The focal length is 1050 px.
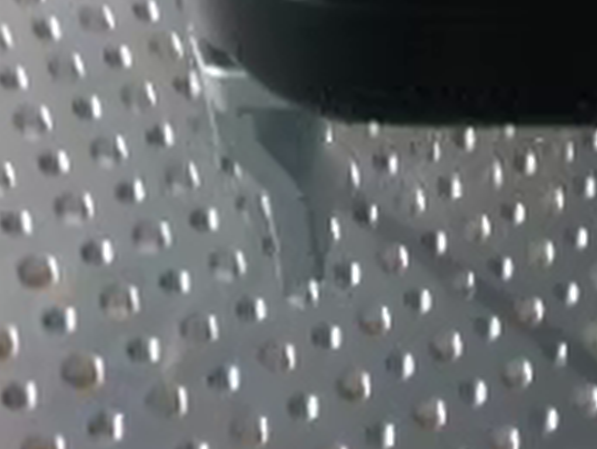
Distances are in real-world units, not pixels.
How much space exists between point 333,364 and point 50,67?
0.11m

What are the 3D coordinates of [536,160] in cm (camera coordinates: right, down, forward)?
(7.2, -1.9, 31.2)

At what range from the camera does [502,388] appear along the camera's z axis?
0.27m

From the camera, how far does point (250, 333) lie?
0.864ft

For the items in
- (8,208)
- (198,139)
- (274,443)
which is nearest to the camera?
(274,443)

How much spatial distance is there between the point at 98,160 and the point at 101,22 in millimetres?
50

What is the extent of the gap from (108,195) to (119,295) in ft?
0.10

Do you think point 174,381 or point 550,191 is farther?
point 550,191

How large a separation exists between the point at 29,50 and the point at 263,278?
0.09m

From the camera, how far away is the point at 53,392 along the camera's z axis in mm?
246

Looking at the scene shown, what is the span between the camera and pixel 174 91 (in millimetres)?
299

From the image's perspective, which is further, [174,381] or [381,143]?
[381,143]

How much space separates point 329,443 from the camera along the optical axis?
0.826ft

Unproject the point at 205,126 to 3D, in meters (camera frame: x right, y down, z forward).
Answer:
(-0.026, -0.027, 0.295)

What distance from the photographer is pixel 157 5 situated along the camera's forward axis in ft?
1.03

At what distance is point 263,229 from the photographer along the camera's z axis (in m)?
0.28

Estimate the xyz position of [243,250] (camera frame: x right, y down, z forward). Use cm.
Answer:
(-1.4, 0.7, 27.6)

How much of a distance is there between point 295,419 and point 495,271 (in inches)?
2.87

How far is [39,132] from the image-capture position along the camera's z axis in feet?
0.94

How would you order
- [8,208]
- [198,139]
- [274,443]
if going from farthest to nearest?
1. [198,139]
2. [8,208]
3. [274,443]

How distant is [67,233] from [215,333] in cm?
4.5

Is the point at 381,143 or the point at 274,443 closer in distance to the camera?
the point at 274,443

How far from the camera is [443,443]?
257mm
